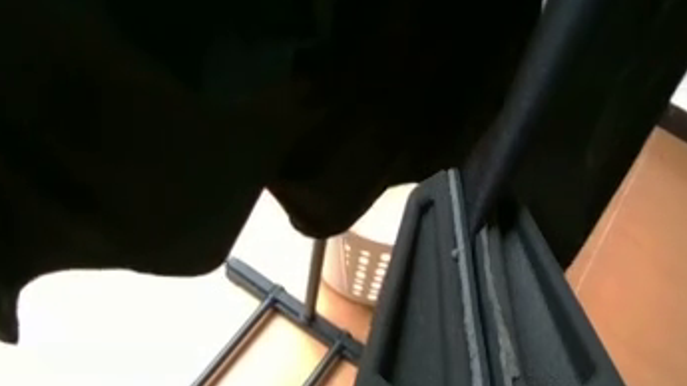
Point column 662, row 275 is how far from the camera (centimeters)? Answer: The depth is 149.1 cm.
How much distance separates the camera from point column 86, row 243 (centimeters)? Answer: I'd say 58.1 cm.
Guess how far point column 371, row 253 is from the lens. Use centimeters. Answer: Its depth is about 111.8 cm.
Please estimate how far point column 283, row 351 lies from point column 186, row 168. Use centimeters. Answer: Around 83.7 cm, point to point.
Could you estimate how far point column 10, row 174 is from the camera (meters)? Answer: Its depth is about 0.499 m.
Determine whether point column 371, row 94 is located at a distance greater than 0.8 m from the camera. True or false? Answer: False.
